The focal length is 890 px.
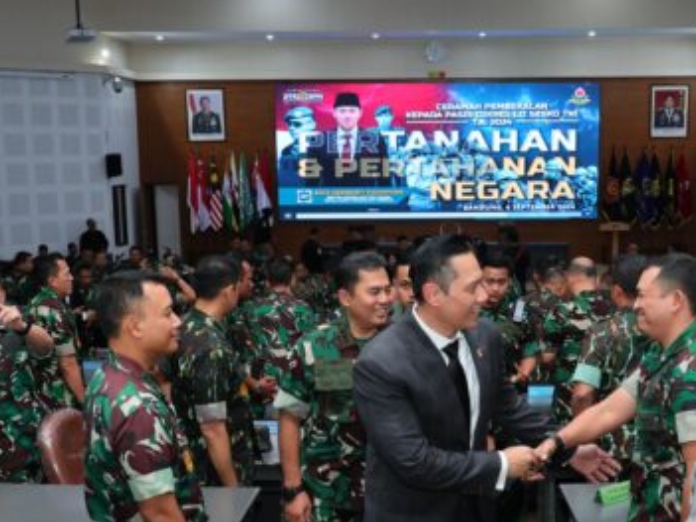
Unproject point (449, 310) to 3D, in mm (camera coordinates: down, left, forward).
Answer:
(155, -317, 2731)

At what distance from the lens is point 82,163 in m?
15.5

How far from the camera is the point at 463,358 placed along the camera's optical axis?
2.82 metres

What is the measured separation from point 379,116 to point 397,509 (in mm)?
13994

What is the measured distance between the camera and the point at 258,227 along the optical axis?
16.4 m

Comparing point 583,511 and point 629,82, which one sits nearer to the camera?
point 583,511

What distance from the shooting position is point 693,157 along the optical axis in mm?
15861

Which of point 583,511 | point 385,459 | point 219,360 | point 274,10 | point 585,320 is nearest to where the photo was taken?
point 385,459

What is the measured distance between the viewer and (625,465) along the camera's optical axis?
3954 mm

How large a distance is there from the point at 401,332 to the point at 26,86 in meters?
13.6

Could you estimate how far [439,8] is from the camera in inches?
565

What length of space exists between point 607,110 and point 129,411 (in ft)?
47.9

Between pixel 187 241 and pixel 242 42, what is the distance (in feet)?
12.3

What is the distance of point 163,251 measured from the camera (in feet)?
57.3

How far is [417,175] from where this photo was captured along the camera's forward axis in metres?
16.2

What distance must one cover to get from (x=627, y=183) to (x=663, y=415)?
1375 cm

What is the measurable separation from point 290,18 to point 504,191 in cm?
473

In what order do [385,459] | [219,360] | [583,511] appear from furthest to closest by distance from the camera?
[219,360] > [583,511] > [385,459]

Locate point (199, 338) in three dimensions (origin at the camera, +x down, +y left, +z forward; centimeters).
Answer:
(37, 68, 422)

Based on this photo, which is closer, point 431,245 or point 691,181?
point 431,245

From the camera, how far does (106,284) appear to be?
119 inches

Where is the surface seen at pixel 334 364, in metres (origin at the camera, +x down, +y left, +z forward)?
(0.44, 0.05, 3.73)

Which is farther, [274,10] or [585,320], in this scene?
[274,10]
